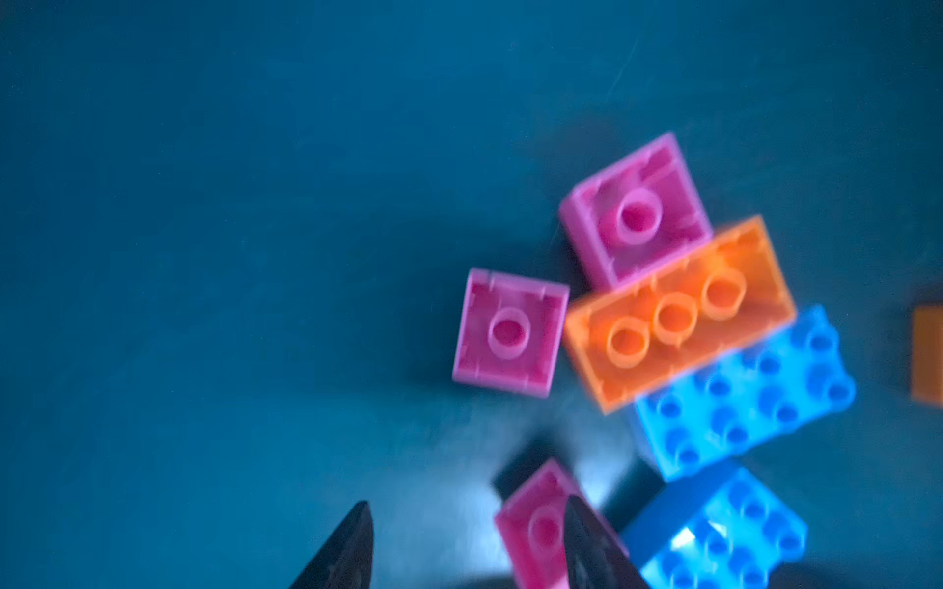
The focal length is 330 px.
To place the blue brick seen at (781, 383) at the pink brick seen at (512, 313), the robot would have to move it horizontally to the left in the image.
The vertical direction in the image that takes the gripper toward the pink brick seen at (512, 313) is up.
